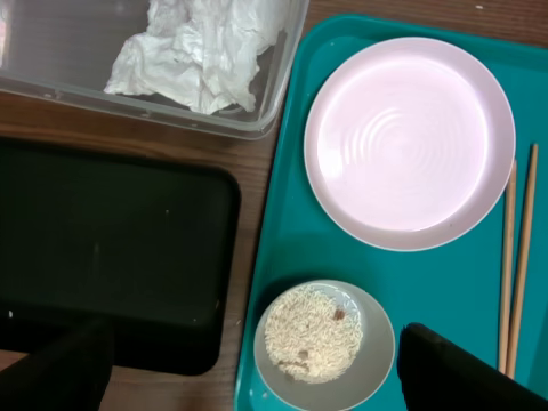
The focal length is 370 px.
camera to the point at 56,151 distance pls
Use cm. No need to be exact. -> 33 cm.
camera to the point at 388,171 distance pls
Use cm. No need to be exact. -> 35 cm.
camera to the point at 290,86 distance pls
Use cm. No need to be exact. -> 33 cm.
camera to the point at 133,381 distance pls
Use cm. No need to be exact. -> 36 cm.
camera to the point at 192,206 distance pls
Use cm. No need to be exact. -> 35 cm.
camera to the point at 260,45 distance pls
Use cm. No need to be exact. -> 30 cm.
